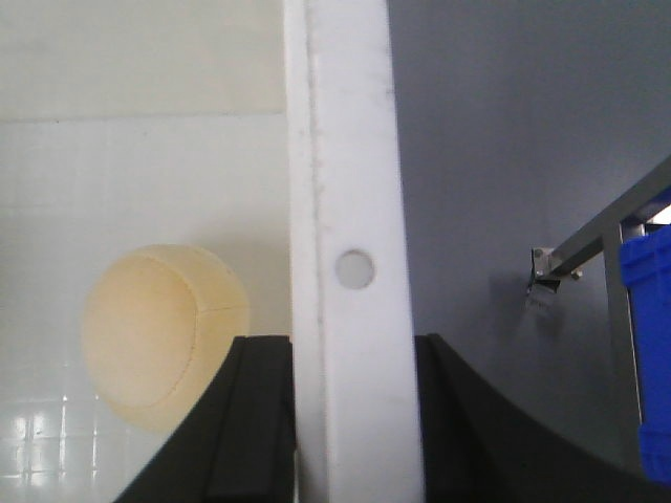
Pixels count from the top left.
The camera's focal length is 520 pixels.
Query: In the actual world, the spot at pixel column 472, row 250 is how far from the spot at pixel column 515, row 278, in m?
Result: About 0.117 meters.
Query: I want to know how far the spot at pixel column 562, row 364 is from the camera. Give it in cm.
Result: About 118.6 centimeters.
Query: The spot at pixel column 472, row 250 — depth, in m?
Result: About 1.228 meters.
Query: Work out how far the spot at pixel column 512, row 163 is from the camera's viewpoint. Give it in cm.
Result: About 126.4 centimeters.
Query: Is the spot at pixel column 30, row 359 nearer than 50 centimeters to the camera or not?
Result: Yes.
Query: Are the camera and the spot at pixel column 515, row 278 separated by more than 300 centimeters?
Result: No.
